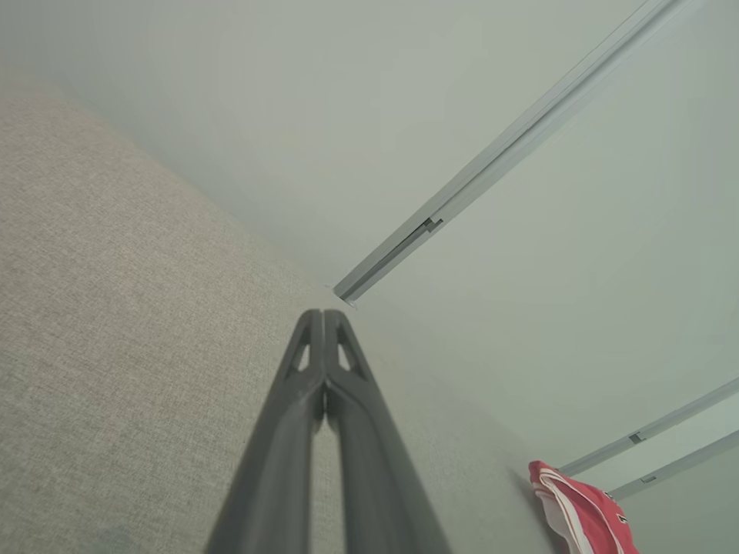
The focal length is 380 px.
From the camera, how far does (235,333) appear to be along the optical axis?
0.908 feet

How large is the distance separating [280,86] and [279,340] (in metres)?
0.48

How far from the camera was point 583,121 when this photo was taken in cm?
72.9

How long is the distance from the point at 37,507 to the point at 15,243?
0.14m

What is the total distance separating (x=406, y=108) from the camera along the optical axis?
2.192 feet

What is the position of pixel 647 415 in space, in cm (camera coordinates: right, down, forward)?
(82.0, 41.0, 114.6)

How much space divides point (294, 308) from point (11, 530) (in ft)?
0.89

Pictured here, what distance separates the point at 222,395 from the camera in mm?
229

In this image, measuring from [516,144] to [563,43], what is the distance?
16.8cm

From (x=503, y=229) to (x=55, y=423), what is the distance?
2.657 ft

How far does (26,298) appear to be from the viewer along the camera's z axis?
6.79 inches

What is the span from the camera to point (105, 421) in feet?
0.54

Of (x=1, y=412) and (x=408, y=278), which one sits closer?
(x=1, y=412)

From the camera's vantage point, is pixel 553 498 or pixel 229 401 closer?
pixel 229 401

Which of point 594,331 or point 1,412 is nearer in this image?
point 1,412

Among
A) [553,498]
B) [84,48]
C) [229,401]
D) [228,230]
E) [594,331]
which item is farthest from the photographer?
[594,331]

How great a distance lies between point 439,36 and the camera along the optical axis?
621mm

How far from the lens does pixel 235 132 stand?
64.1 centimetres

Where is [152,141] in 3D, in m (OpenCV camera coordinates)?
(-0.379, -0.238, 0.624)

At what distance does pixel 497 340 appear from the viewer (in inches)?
38.03

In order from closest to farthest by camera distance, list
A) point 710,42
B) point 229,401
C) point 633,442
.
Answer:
point 229,401
point 710,42
point 633,442

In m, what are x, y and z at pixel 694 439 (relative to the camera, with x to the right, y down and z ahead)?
(0.921, 0.462, 1.090)

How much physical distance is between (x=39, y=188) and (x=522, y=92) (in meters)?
0.72
